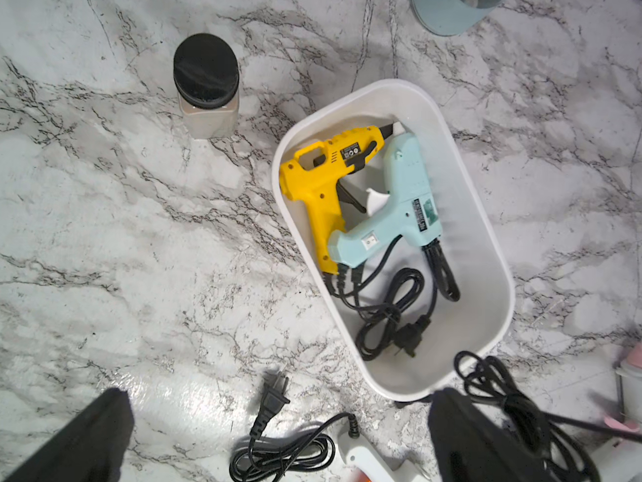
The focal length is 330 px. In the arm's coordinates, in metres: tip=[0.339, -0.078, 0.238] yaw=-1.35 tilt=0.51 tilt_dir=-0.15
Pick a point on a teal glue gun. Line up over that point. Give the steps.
Teal glue gun: at (407, 217)
Where the gripper would land: (227, 272)
Offset right in the picture ≈ 0.158 m
Offset up in the picture ≈ 0.050 m
Picture right, in the arm's axes = (cos(yaw), sin(yaw)) = (cos(-1.35), sin(-1.35)) = (0.219, -0.976)
Picture up, in the arm's axes = (-sin(yaw), cos(yaw)) = (0.976, 0.219)
Move = offset right * picture right + offset up * picture up = 0.158 * (0.219, -0.976) + 0.050 * (0.976, 0.219) = (0.083, -0.143) m
Target = tip + move = (0.339, -0.078) + (0.083, -0.143) = (0.422, -0.221) m
Distance to move = sqrt(0.083^2 + (-0.143)^2) = 0.165 m
Lined up before the move (within 0.02 m)? 0.165 >= 0.02, so no
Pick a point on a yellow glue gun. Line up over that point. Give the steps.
Yellow glue gun: at (308, 186)
Where the gripper would land: (227, 272)
Offset right in the picture ≈ 0.067 m
Offset up in the picture ≈ 0.074 m
Picture right, in the arm's axes = (cos(yaw), sin(yaw)) = (cos(-1.35), sin(-1.35)) = (0.219, -0.976)
Picture up, in the arm's axes = (-sin(yaw), cos(yaw)) = (0.976, 0.219)
Move = offset right * picture right + offset up * picture up = 0.067 * (0.219, -0.976) + 0.074 * (0.976, 0.219) = (0.087, -0.049) m
Target = tip + move = (0.339, -0.078) + (0.087, -0.049) = (0.426, -0.127) m
Distance to move = sqrt(0.087^2 + (-0.049)^2) = 0.100 m
Lined up before the move (within 0.02 m)? 0.100 >= 0.02, so no
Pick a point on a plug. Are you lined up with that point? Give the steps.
Plug: at (407, 336)
Where the gripper would land: (227, 272)
Offset right in the picture ≈ 0.173 m
Offset up in the picture ≈ -0.060 m
Picture right, in the arm's axes = (cos(yaw), sin(yaw)) = (cos(-1.35), sin(-1.35)) = (0.219, -0.976)
Picture up, in the arm's axes = (-sin(yaw), cos(yaw)) = (0.976, 0.219)
Move = offset right * picture right + offset up * picture up = 0.173 * (0.219, -0.976) + (-0.060) * (0.976, 0.219) = (-0.021, -0.182) m
Target = tip + move = (0.339, -0.078) + (-0.021, -0.182) = (0.318, -0.260) m
Distance to move = sqrt((-0.021)^2 + (-0.182)^2) = 0.183 m
Lined up (within 0.02 m)? 0.183 >= 0.02, so no
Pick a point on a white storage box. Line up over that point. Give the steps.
White storage box: at (469, 324)
Where the gripper would land: (227, 272)
Offset right in the picture ≈ 0.226 m
Offset up in the picture ≈ -0.045 m
Picture right, in the arm's axes = (cos(yaw), sin(yaw)) = (cos(-1.35), sin(-1.35)) = (0.219, -0.976)
Picture up, in the arm's axes = (-sin(yaw), cos(yaw)) = (0.976, 0.219)
Move = offset right * picture right + offset up * picture up = 0.226 * (0.219, -0.976) + (-0.045) * (0.976, 0.219) = (0.006, -0.230) m
Target = tip + move = (0.339, -0.078) + (0.006, -0.230) = (0.345, -0.308) m
Distance to move = sqrt(0.006^2 + (-0.230)^2) = 0.230 m
Lined up before the move (within 0.02 m)? 0.230 >= 0.02, so no
